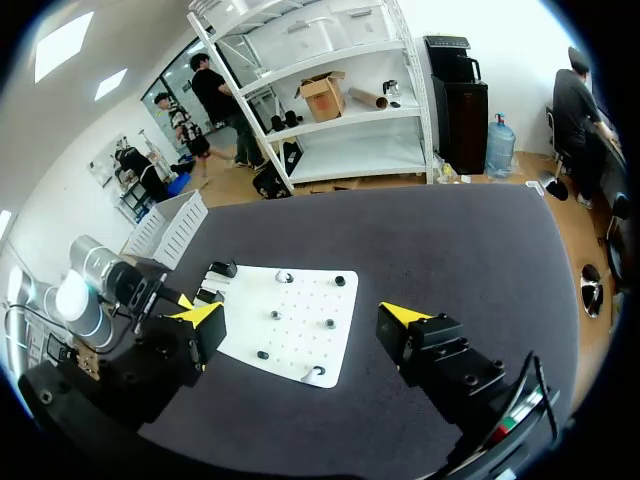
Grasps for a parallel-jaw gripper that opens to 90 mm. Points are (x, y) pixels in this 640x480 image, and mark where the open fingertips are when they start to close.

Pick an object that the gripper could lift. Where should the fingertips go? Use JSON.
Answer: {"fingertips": [[211, 274], [242, 269]]}

